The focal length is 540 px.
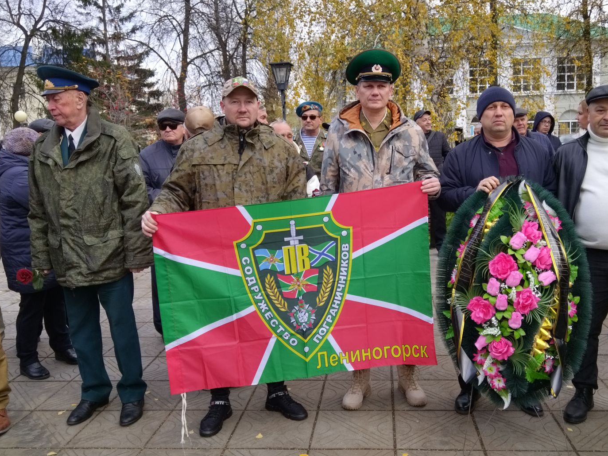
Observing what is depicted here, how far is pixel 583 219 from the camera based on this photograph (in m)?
3.24

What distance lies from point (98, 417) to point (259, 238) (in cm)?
176

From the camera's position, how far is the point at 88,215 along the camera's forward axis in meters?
3.63

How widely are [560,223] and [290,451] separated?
83.2 inches

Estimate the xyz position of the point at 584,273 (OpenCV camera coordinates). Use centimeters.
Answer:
(165, 27, 308)

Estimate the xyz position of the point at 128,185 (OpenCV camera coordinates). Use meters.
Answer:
(-1.18, -0.29, 3.67)

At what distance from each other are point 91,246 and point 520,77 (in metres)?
15.6

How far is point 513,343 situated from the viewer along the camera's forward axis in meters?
3.06

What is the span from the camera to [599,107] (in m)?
3.16

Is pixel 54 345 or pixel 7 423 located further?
pixel 54 345

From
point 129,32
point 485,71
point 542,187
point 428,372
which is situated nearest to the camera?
point 542,187

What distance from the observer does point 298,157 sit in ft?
12.5

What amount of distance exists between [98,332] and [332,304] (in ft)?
5.69

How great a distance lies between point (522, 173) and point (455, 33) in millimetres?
11961

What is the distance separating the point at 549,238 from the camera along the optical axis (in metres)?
2.99

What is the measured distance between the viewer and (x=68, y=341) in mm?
5069

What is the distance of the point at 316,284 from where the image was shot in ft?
11.6

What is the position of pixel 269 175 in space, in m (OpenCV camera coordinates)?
(-0.23, -0.36, 3.66)

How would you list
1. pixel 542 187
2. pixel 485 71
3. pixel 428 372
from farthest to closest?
1. pixel 485 71
2. pixel 428 372
3. pixel 542 187

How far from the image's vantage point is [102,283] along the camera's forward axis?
12.0 ft

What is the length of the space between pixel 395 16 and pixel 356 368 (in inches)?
480

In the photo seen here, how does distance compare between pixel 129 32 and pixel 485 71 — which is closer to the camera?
pixel 485 71
